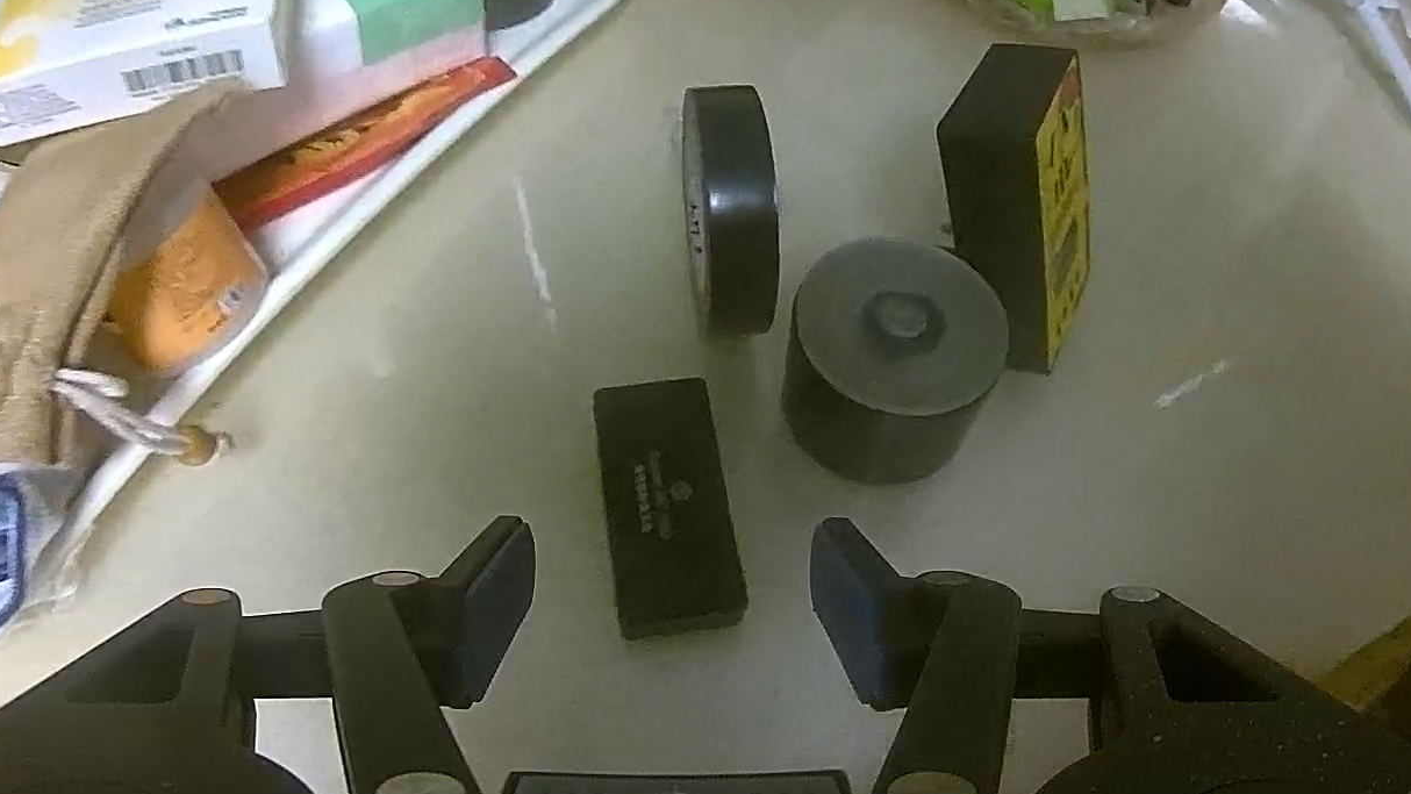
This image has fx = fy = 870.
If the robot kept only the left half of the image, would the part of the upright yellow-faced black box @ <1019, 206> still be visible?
No.
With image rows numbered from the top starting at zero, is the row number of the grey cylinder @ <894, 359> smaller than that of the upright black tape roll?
No.
